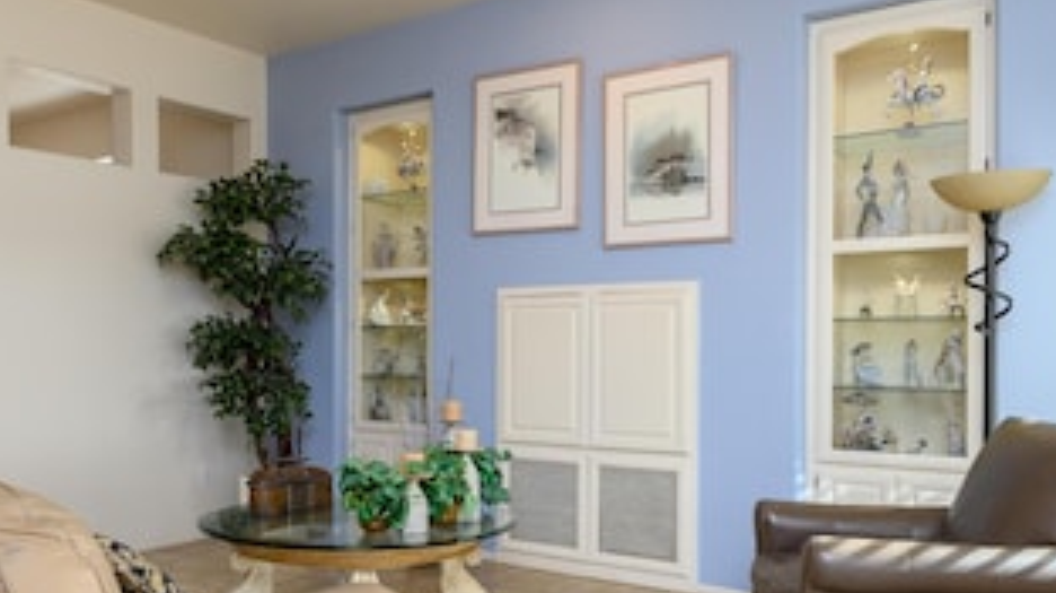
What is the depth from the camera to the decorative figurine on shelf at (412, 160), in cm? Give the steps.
Edges: (412, 120), (412, 192)
True size parallel to the image plane ≈ 40.2 cm
Apparent size = 192 − 120 = 72 px
Focal length ≈ 970 px
Distance from the camera = focal length × true size / apparent size = 970 × 40.2 / 72 = 541.6 cm
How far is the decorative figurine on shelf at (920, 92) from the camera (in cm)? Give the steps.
Edges: (917, 59), (917, 126)
True size parallel to the image plane ≈ 27.3 cm
Apparent size = 126 − 59 = 67 px
Distance from the camera = focal length × true size / apparent size = 970 × 27.3 / 67 = 395.2 cm
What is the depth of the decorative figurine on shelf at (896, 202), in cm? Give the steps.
Edges: (898, 158), (898, 235)
True size parallel to the image plane ≈ 31.5 cm
Apparent size = 235 − 158 = 77 px
Distance from the camera = focal length × true size / apparent size = 970 × 31.5 / 77 = 396.8 cm
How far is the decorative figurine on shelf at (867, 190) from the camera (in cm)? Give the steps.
Edges: (869, 151), (866, 237)
True size parallel to the image plane ≈ 35.6 cm
Apparent size = √((869 − 866)² + (237 − 151)²) = 86 px
Distance from the camera = focal length × true size / apparent size = 970 × 35.6 / 86 = 401.5 cm
